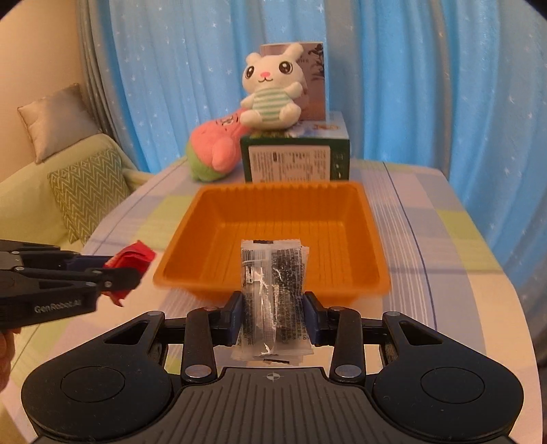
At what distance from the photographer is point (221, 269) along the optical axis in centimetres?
37.1

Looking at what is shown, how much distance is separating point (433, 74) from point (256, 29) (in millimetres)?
555

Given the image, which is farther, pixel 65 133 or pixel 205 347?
pixel 65 133

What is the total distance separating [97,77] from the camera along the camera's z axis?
38.61 inches

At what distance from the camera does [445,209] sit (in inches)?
17.34

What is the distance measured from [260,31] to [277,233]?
2.246 ft

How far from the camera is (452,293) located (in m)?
0.291

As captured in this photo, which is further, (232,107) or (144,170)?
(144,170)

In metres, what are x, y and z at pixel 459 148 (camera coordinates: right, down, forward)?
(0.536, -0.253, 0.560)

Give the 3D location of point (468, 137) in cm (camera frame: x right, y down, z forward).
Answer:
(55.9, -28.3, 53.2)

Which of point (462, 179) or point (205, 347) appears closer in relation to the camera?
point (205, 347)

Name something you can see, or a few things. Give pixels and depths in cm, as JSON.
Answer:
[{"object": "green box", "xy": [294, 161], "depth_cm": 45.9}, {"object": "checked cloth", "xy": [444, 239], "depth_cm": 37.4}, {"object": "red packet", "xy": [132, 256], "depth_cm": 19.3}, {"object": "white bunny plush", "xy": [270, 92], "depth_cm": 42.4}]

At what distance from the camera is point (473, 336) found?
0.765ft

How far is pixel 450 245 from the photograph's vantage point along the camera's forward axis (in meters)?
0.361

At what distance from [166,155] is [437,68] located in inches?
49.33

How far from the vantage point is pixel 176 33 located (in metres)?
0.726

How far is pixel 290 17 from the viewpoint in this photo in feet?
1.824

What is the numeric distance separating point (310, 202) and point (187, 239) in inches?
7.92
